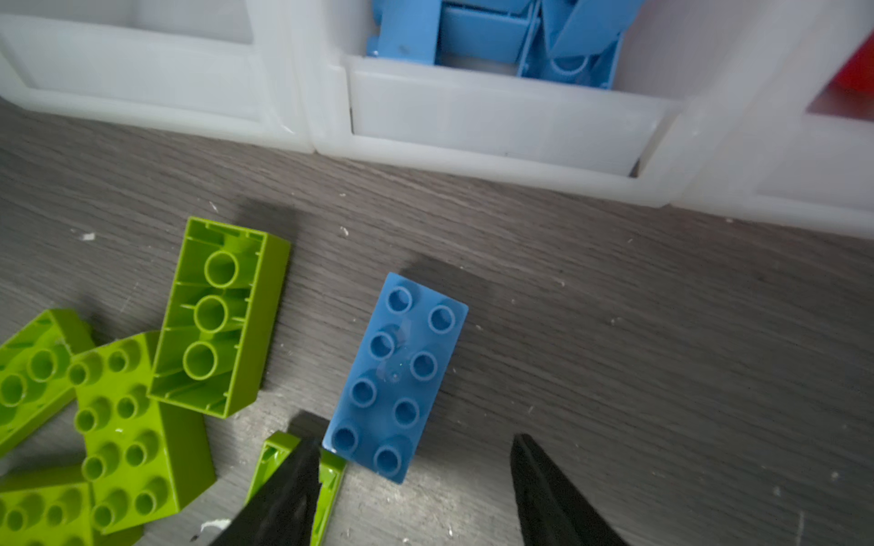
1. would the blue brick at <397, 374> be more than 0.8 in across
yep
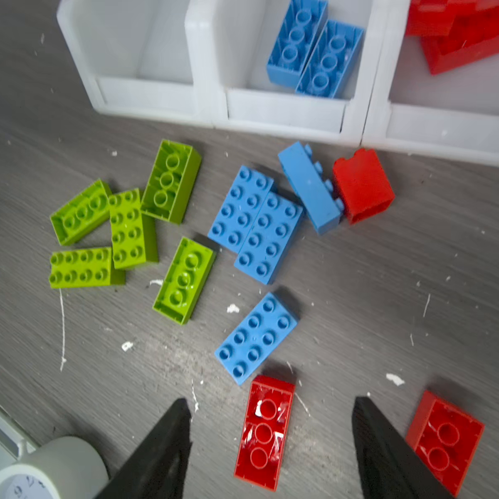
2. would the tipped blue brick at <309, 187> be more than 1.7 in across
nope
